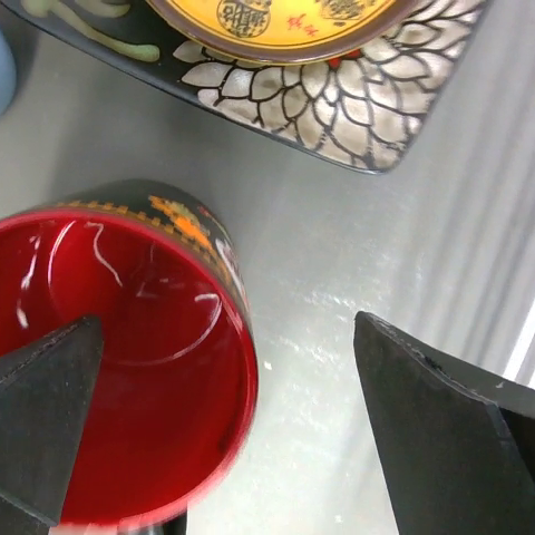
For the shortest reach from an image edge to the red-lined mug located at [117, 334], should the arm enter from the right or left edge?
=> Left
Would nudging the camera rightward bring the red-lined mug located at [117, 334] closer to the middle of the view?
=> No
